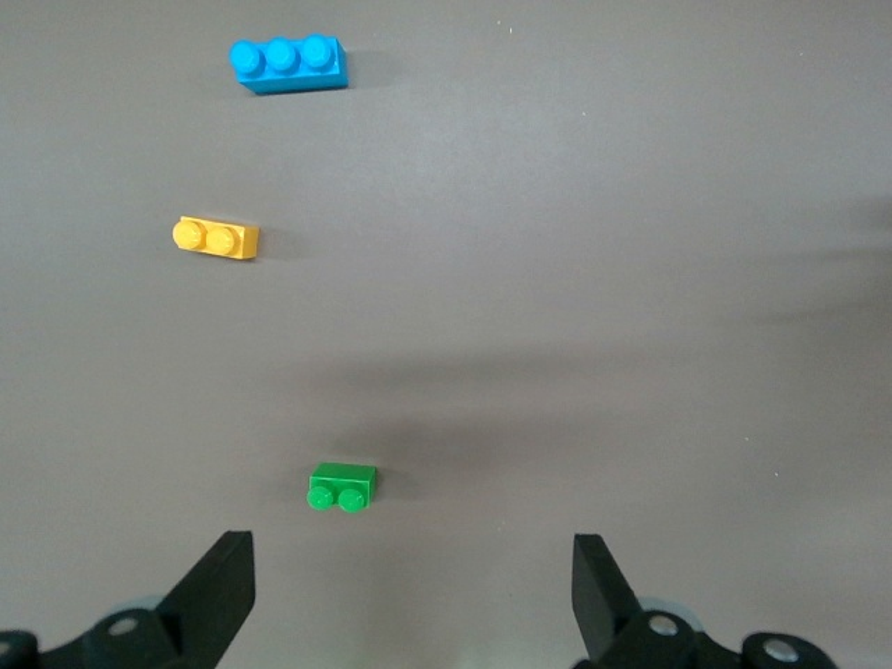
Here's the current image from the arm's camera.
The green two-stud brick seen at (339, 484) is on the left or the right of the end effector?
left

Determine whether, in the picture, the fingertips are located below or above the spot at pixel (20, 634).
above

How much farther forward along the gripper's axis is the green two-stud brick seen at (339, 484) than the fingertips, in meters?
0.382 meters

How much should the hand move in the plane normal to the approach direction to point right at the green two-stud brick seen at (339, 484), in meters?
left: 0.105 meters, then down: 0.120 meters

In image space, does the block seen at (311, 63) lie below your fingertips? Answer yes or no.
no

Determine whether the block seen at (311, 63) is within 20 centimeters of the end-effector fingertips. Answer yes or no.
no

